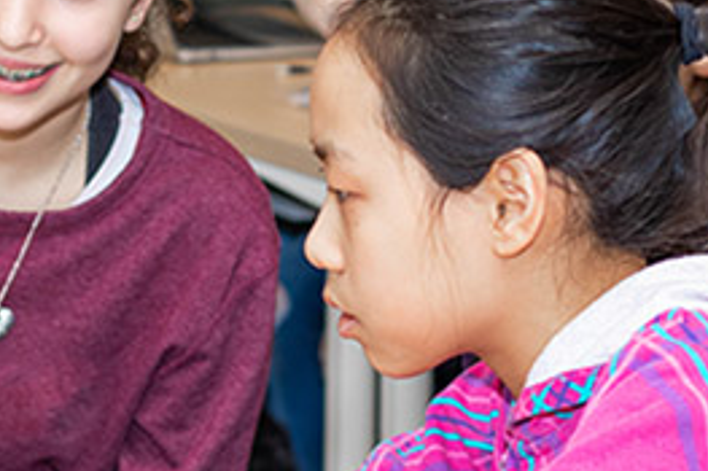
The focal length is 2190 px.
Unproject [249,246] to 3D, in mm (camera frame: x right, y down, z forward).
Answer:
(-78, 8, 1627)

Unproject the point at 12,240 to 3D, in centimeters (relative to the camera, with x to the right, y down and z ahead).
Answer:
(-25, 0, 161)

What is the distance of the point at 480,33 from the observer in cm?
116

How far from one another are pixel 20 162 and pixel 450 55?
574mm

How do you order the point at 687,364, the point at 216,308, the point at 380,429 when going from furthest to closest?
the point at 380,429
the point at 216,308
the point at 687,364

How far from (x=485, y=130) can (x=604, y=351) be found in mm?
130

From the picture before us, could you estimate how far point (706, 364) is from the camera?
106cm

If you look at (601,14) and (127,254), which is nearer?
(601,14)

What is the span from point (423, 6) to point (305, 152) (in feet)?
4.05

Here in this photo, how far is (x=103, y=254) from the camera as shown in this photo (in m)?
1.63

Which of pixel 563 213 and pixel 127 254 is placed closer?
pixel 563 213

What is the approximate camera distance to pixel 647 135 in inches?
46.6

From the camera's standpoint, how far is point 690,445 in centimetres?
104

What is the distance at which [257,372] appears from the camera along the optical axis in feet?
5.26

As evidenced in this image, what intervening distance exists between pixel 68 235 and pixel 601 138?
57 centimetres

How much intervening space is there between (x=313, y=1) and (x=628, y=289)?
186 centimetres

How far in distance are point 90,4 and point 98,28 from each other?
18mm

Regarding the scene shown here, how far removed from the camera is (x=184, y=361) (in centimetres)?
161

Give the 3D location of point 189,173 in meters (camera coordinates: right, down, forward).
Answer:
(-0.12, -0.05, 1.64)

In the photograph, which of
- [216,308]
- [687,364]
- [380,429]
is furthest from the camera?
[380,429]

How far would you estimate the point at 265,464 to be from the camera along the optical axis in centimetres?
275

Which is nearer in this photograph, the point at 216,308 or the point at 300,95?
the point at 216,308

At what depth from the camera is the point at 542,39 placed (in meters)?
1.15
